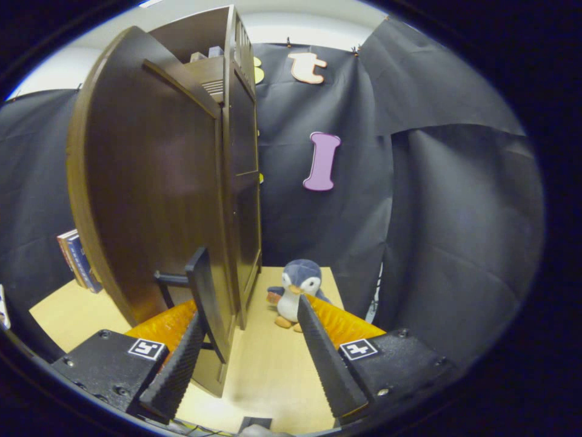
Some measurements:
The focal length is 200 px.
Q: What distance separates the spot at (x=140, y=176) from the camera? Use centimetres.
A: 10.0 cm
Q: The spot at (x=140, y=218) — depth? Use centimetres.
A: 10.2 cm
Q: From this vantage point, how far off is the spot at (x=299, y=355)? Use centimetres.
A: 35.7 cm
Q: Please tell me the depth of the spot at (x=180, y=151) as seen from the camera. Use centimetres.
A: 15.6 cm
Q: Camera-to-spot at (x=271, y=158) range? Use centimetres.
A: 84.7 cm
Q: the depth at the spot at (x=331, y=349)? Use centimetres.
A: 7.4 cm
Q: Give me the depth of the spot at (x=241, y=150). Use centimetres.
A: 36.6 cm
